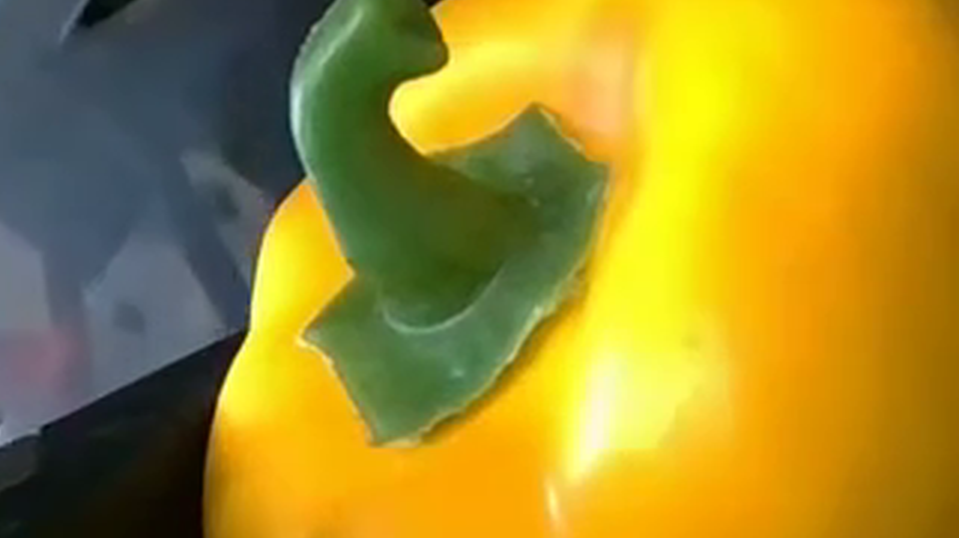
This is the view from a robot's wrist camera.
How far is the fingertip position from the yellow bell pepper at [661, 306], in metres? 0.049
